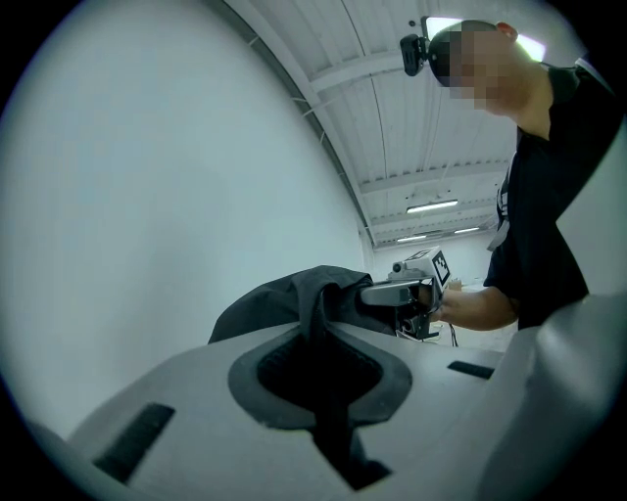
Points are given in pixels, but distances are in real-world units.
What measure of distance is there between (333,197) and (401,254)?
4.009 metres

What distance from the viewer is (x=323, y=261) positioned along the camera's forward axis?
35.65 inches

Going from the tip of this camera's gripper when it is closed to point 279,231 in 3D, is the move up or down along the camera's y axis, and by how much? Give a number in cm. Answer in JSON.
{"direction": "up", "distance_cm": 12.9}

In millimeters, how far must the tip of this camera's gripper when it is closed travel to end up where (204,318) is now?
303

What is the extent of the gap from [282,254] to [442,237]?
5.395 m

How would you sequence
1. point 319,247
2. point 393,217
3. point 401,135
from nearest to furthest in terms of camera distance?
point 319,247 → point 401,135 → point 393,217

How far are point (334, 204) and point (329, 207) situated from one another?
0.207 meters

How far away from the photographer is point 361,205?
107.04 inches

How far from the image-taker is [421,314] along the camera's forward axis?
7.94 inches

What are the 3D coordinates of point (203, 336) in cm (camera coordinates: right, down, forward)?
(-23.7, 18.3, 24.5)

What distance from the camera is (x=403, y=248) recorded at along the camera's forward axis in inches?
173.39

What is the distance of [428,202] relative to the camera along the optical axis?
2.860 meters

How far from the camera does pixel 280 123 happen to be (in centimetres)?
71.6

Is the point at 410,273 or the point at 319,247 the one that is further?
the point at 319,247

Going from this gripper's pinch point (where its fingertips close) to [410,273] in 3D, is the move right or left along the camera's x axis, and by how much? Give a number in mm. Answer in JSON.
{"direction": "right", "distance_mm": 164}

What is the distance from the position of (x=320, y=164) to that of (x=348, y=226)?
83.3cm

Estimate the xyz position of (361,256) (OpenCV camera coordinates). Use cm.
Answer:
(79.8, 10.5, 241.6)

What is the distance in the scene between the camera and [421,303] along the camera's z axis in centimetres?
20.5

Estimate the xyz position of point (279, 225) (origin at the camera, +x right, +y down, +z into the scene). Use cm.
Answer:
(-13.8, -10.0, 57.3)

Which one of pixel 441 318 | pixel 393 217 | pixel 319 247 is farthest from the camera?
pixel 393 217

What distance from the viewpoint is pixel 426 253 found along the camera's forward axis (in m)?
0.226

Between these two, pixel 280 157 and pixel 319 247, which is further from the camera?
pixel 319 247

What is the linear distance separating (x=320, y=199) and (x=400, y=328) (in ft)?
3.356

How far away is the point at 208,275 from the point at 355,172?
2348mm

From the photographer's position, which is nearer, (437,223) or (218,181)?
(218,181)

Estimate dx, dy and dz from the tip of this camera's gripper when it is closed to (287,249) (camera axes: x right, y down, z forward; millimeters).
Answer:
(-117, -60, 480)

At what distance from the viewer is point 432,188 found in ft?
7.696
